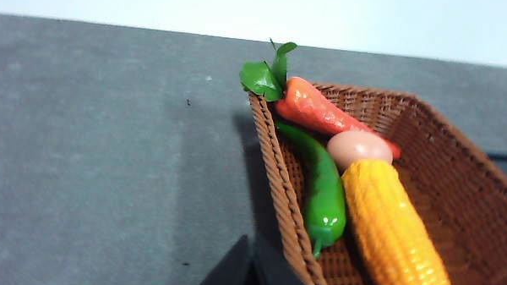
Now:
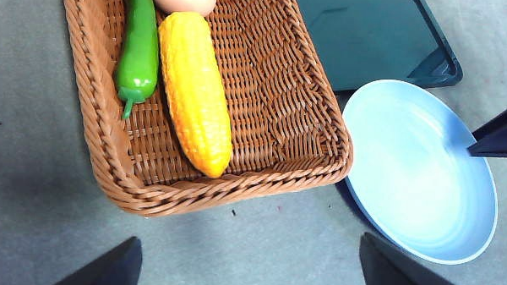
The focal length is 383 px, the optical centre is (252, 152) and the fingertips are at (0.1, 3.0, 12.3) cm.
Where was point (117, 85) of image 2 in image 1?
[305, 224]
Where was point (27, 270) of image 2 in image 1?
out of view
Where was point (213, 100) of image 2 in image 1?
[419, 237]
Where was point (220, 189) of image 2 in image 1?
out of view
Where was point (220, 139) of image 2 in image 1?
[437, 282]
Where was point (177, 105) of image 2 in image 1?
[375, 242]
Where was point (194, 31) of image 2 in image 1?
[383, 172]
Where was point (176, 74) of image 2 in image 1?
[368, 211]
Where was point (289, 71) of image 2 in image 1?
[498, 219]
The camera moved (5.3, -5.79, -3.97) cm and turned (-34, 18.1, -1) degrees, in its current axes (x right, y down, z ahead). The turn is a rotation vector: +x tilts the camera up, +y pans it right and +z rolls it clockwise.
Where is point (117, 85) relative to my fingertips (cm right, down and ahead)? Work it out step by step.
Same point in image 1: (305, 224)
Lens distortion: small
With the camera's turn undone = (305, 224) rotated by (34, -18.1, 1) degrees = (179, -16)
Disparity in y = -16 - 85 = -101 px
Pixels from centre = -16 - 152 = -168 px
Depth = (focal length * move down - pixels from centre * move ahead) / disparity = (383 * (-5.79) - (-168) * (-3.97)) / (-101) = (-2217.57 - 666.96) / (-101) = -2884.53 / (-101) = 28.6 cm
Right of the camera = (x - centre x) * depth / focal length = (117 - 252) * 28.6 / 383 = -10.1 cm
Down from the camera = (y - centre y) * depth / focal length = (85 - 152) * 28.6 / 383 = -5.0 cm
Offset = (right, down, depth) - fingertips = (-10.1, -5.0, 28.6) - (0.1, 3.0, 12.3) = (-10.2, -8.0, 16.3) cm
Between the fingers? no
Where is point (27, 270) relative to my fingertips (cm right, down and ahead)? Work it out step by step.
Same point in image 1: out of view, so can't triangulate
Depth by eye ~ 24.3 cm
Right of the camera = (x - centre x) * depth / focal length = (27 - 252) * 24.3 / 383 = -14.3 cm
Down from the camera = (y - centre y) * depth / focal length = (270 - 152) * 24.3 / 383 = 7.5 cm
Offset = (right, down, depth) - fingertips = (-14.3, 7.5, 24.3) - (0.1, 3.0, 12.3) = (-14.4, 4.5, 12.0) cm
Between the fingers? no
